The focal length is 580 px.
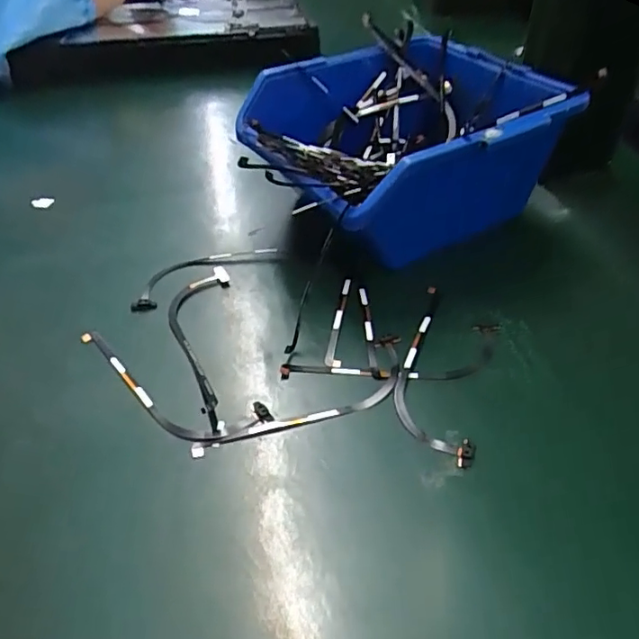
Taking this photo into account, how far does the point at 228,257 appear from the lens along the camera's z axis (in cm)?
27.2

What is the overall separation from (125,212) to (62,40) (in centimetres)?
23.8

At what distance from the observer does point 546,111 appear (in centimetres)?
23.7

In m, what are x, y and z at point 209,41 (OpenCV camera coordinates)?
(-0.089, -0.223, 0.463)

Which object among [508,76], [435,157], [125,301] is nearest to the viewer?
[435,157]

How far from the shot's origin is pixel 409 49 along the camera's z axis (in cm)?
30.8

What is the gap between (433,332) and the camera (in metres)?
0.229

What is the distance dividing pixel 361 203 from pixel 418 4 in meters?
0.582

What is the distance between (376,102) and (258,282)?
117 mm

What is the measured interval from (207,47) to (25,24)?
13.4 cm

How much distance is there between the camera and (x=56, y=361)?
22.3cm

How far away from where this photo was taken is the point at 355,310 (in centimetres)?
23.8

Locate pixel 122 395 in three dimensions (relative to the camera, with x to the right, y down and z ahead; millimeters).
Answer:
(-71, 27, 208)

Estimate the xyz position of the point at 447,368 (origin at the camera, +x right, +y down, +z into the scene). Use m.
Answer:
(0.048, 0.018, 0.214)

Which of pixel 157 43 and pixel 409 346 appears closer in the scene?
pixel 409 346

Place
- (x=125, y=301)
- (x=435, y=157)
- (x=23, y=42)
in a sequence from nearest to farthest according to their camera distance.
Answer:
(x=435, y=157) < (x=125, y=301) < (x=23, y=42)

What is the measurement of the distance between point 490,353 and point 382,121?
150 mm

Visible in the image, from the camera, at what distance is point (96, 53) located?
44.8cm

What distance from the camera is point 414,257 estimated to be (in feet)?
0.850

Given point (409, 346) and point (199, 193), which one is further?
point (199, 193)

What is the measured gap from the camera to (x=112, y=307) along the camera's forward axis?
0.800ft

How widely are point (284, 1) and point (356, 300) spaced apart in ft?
1.399

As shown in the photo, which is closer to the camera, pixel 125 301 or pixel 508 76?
pixel 125 301
